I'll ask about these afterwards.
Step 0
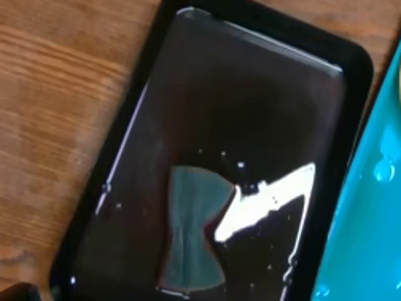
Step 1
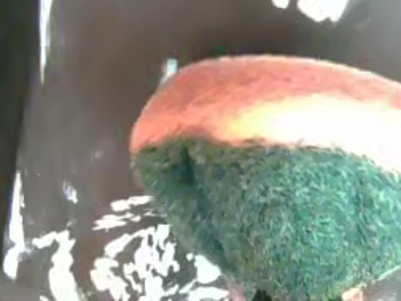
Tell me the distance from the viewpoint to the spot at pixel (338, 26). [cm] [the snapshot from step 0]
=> 47.4
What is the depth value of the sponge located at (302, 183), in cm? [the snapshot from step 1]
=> 8.4
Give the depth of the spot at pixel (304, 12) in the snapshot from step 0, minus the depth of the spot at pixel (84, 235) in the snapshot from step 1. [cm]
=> 24.8
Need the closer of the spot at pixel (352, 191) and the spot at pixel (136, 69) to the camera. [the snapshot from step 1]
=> spot at pixel (352, 191)
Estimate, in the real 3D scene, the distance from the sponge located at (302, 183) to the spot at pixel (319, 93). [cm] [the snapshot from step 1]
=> 1.6
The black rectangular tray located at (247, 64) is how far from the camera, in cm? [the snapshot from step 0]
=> 45.6
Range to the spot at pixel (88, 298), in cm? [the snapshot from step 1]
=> 23.7
